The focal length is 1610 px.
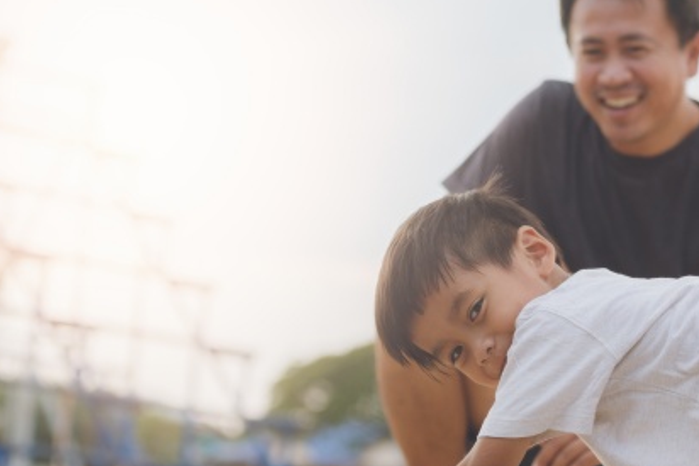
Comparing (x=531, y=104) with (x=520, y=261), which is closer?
(x=520, y=261)

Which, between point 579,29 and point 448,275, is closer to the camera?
point 448,275

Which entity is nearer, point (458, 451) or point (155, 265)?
point (458, 451)

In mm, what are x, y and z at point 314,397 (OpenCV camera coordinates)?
(-1057, 5050, 49680)

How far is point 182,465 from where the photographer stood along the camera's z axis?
1018cm

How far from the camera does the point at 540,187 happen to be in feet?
11.8

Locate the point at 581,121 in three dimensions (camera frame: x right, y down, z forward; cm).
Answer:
(53, -26, 366)

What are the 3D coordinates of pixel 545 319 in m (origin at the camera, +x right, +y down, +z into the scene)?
(0.28, 0.12, 2.28)

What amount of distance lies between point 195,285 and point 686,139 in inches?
278

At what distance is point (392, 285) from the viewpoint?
8.02ft

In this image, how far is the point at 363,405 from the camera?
47130 millimetres

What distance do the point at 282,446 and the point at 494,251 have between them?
8230mm

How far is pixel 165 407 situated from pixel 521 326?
309 inches

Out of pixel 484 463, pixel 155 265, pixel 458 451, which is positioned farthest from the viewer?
pixel 155 265

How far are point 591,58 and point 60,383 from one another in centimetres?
743

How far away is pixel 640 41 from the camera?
11.3ft

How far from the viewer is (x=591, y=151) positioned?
3593mm

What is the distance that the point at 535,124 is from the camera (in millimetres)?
3629

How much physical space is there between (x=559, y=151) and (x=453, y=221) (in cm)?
123

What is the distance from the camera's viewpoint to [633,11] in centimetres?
348

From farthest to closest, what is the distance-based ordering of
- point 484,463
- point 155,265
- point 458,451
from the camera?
point 155,265 > point 458,451 > point 484,463

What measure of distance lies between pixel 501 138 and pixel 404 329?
130 centimetres

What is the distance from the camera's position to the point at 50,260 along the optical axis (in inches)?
375
